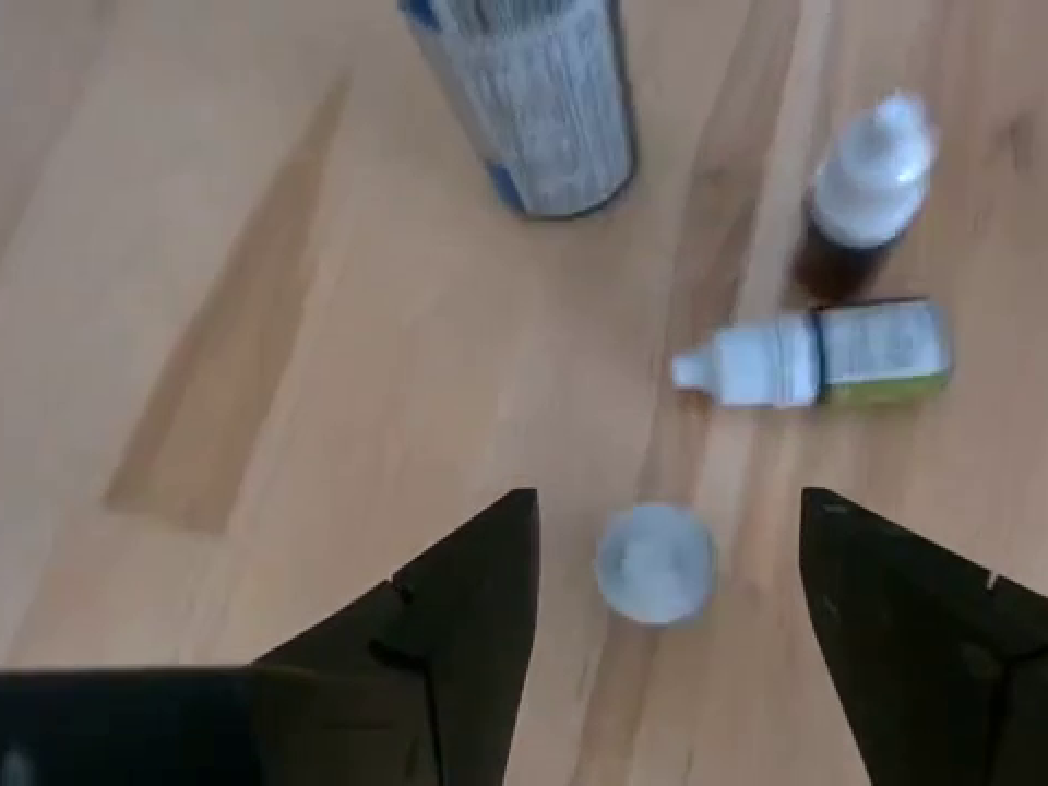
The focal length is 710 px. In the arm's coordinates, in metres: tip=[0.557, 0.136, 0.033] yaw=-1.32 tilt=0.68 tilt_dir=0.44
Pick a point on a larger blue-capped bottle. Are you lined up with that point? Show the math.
Larger blue-capped bottle: at (522, 99)
Going straight down, the gripper lands at: (681, 539)
Gap right in the picture ≈ -0.023 m
Gap up in the picture ≈ 0.069 m
Picture right, in the arm's axes = (cos(yaw), sin(yaw)) = (cos(-1.32), sin(-1.32)) = (0.248, -0.969)
Picture up, in the arm's axes = (-sin(yaw), cos(yaw)) = (0.969, 0.248)
Move = gap right * picture right + gap up * picture up = -0.023 * (0.248, -0.969) + 0.069 * (0.969, 0.248) = (0.061, 0.039) m
Goal = tip + move = (0.557, 0.136) + (0.061, 0.039) = (0.618, 0.175) m
Length of the move = sqrt(0.061^2 + 0.039^2) = 0.072 m
Lined up (within 0.02 m)? 0.072 >= 0.02, so no
